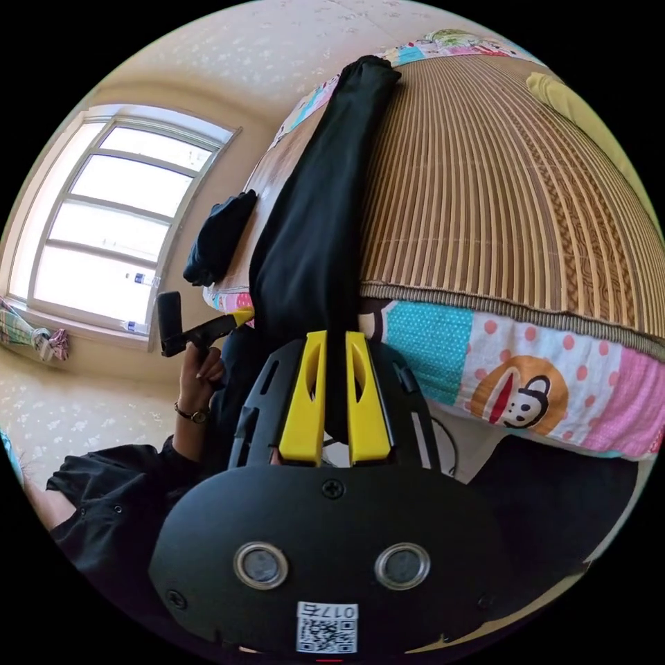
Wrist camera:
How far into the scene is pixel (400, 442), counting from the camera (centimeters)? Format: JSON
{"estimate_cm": 6.1}
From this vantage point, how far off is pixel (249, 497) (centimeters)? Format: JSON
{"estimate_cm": 4.0}
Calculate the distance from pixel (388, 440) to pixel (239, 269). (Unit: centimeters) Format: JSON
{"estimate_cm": 59.0}
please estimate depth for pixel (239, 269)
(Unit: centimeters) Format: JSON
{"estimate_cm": 51.1}
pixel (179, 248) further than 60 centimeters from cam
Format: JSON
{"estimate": true}
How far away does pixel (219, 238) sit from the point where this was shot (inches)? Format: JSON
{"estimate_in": 21.9}
